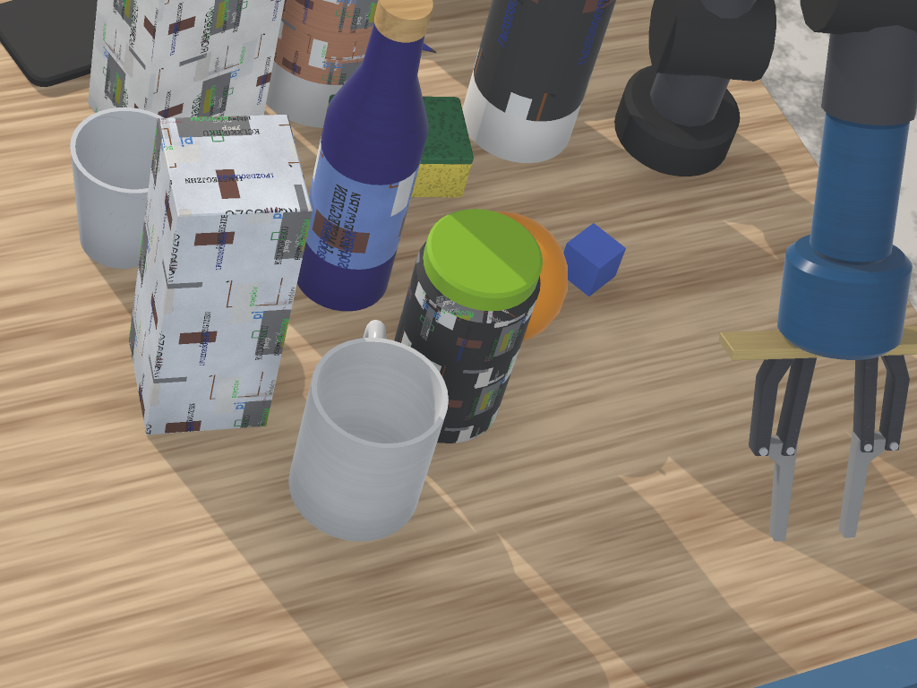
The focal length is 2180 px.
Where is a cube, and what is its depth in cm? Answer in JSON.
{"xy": [592, 259], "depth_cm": 138.2}
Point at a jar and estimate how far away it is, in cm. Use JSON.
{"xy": [472, 311], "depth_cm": 120.7}
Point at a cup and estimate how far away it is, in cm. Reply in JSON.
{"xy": [117, 163], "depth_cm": 133.7}
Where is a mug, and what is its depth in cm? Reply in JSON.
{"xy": [374, 409], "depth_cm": 126.9}
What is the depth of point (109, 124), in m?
1.314
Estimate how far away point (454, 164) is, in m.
1.405
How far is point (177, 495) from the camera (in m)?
1.240
